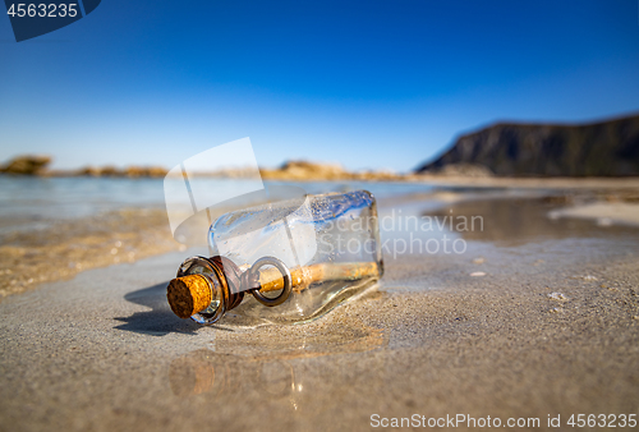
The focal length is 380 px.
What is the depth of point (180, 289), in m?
0.157
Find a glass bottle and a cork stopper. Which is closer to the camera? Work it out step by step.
Glass bottle: pixel (283, 260), depth ≈ 19.3 cm
Cork stopper: pixel (188, 295), depth ≈ 15.6 cm
Comparison: 15.6 < 19.3
Closer to the camera: cork stopper
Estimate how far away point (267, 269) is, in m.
0.178
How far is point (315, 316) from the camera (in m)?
0.197
